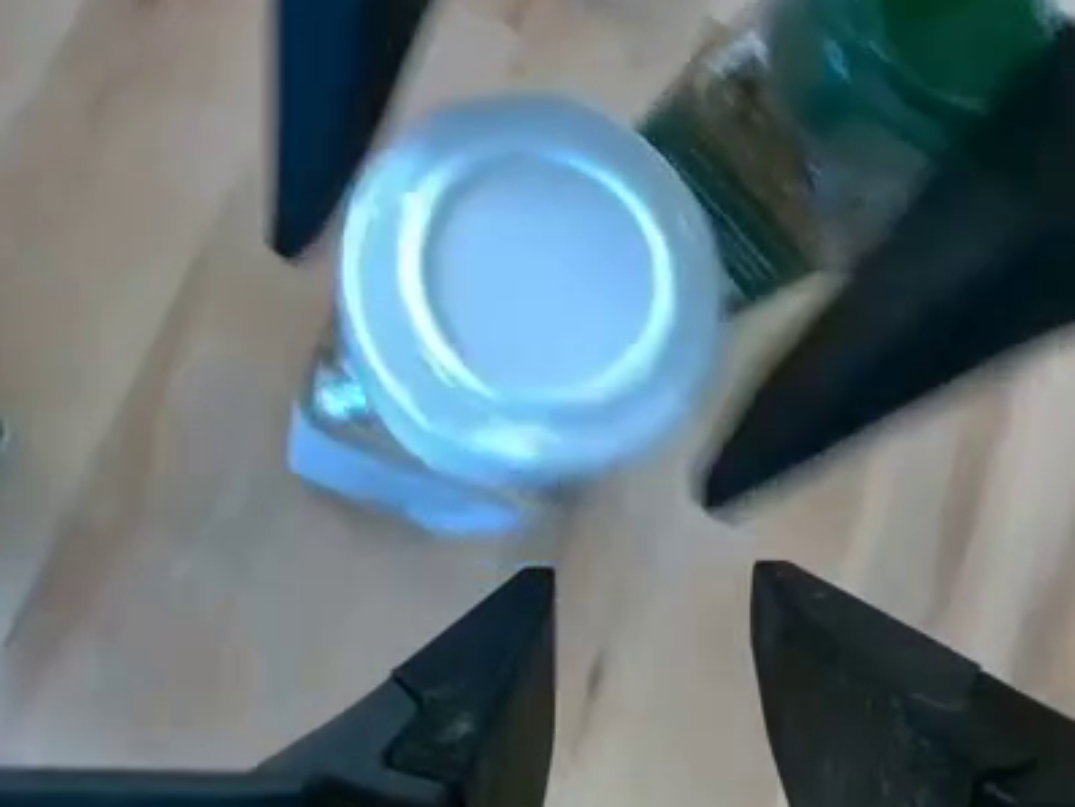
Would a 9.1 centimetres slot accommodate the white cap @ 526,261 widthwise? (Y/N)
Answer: Y
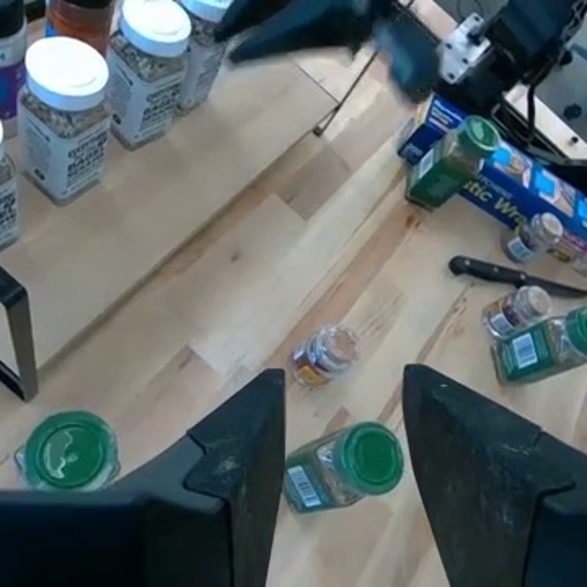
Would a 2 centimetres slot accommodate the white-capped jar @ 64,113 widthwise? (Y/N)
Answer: N
